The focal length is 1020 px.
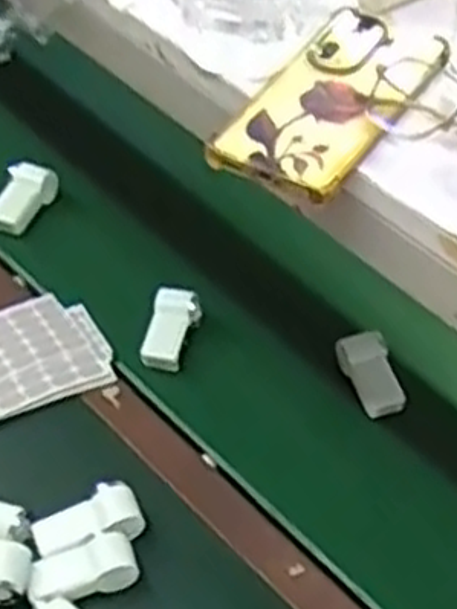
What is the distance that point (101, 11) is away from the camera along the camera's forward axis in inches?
28.49

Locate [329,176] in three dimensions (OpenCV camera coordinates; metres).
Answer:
(0.056, -0.070, 0.569)

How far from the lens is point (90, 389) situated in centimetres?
110.2

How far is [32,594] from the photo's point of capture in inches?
35.55

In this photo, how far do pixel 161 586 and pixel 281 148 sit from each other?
485 mm

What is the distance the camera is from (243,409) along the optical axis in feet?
3.546

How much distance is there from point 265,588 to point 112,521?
16.4 cm

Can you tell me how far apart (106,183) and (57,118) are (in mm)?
118

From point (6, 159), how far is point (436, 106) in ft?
2.747

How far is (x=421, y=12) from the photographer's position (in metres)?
0.697

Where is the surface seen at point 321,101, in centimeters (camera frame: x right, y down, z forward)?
(5.6, -11.8, 61.1)

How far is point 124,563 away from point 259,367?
28.9 cm

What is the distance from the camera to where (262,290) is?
1.151 m

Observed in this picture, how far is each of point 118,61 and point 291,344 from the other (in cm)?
46.0

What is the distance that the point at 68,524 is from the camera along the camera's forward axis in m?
0.948

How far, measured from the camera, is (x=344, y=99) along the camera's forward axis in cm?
61.1

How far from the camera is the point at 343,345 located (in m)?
1.100

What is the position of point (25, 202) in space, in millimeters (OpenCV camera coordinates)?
(-247, -123, 1322)
